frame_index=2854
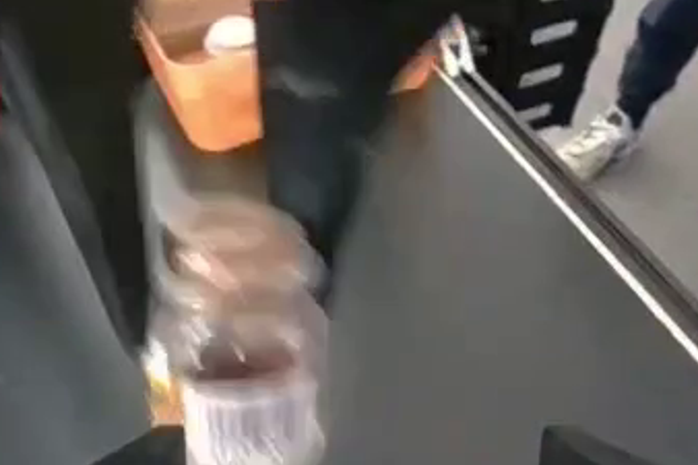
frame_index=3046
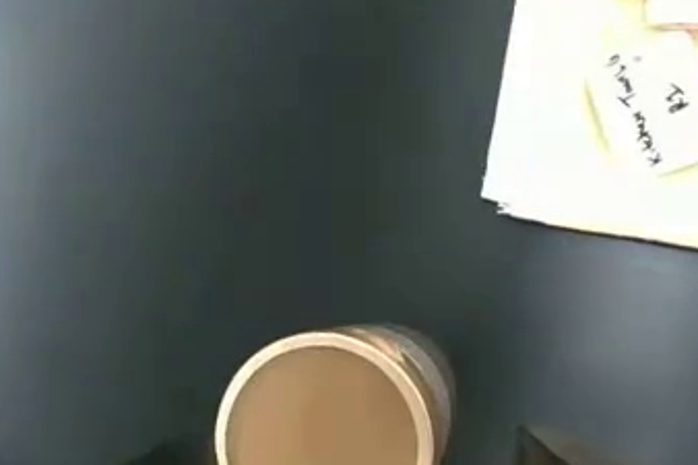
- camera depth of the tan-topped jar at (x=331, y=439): 176 millimetres.
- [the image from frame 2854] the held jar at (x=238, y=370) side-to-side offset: Left: 25 millimetres.
